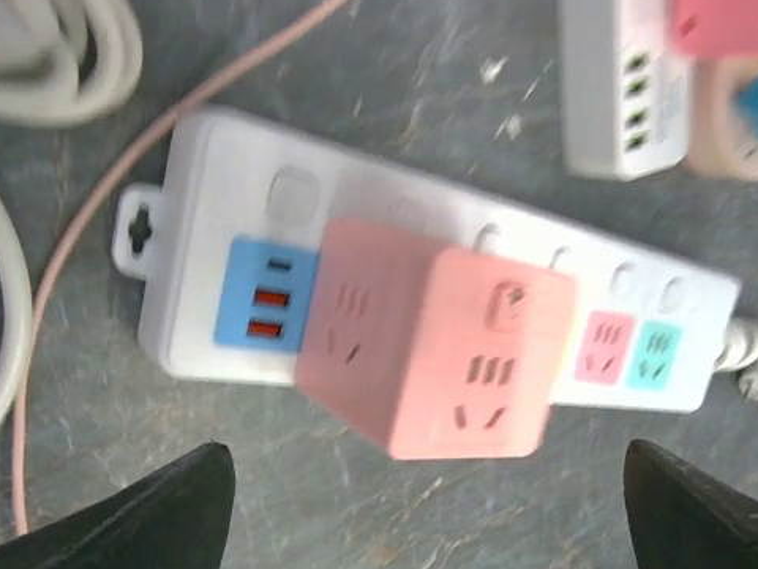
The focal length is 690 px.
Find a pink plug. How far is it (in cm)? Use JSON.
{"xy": [439, 323], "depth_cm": 18.0}
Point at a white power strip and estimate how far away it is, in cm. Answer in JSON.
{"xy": [626, 76], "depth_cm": 27.5}
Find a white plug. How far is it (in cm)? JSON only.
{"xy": [727, 152], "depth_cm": 33.1}
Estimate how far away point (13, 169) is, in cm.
18.8
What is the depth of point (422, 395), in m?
0.184
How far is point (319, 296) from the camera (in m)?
0.215
